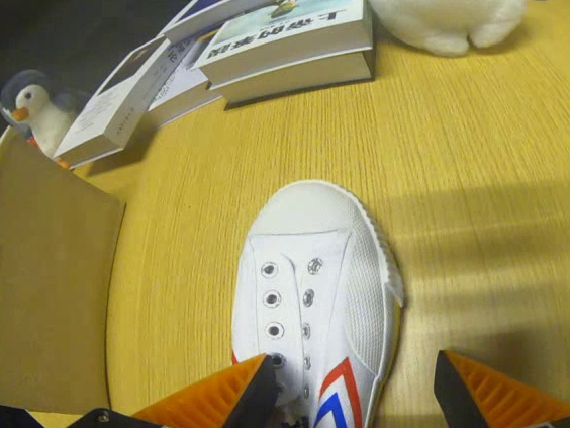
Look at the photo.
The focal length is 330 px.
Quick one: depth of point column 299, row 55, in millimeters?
262mm
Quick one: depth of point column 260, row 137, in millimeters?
300mm
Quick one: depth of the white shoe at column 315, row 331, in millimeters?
145mm
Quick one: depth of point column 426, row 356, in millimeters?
156mm
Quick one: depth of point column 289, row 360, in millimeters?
145mm
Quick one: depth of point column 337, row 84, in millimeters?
287mm
